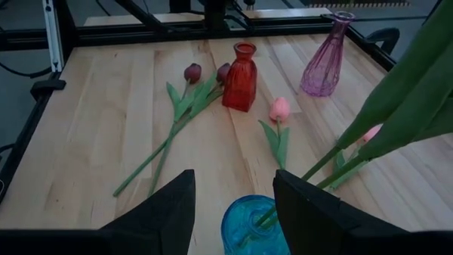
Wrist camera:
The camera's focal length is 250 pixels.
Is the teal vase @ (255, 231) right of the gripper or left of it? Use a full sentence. Horizontally, the teal vase @ (255, 231) is offset from the gripper to the right.
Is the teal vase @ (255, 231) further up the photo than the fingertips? Nope.
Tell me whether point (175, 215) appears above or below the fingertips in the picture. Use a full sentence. In the picture, point (175, 215) is below the fingertips.
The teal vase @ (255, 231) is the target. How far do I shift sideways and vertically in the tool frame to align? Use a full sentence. To center the teal vase @ (255, 231) on the tool axis, the gripper moves 2.6 cm to the right and 9.6 cm down.
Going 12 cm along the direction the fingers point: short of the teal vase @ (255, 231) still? nope
